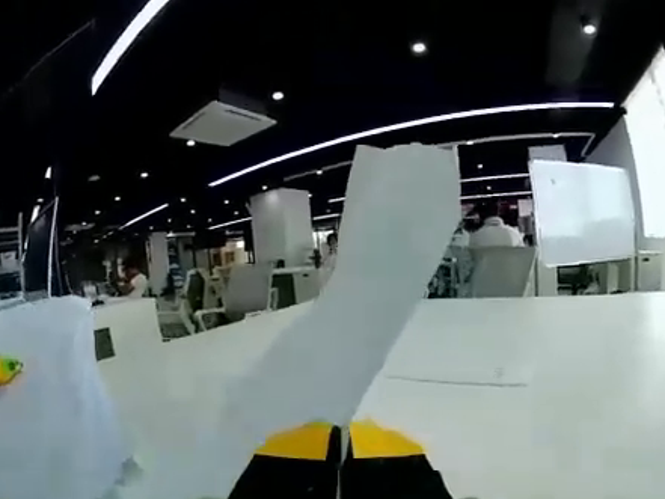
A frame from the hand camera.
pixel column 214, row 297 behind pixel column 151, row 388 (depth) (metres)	2.240
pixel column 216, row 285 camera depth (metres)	2.725
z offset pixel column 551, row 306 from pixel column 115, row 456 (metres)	0.461
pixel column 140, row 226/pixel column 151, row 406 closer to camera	pixel column 151, row 406
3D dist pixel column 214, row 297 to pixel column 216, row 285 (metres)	0.130
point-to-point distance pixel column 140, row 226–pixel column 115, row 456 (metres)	5.674
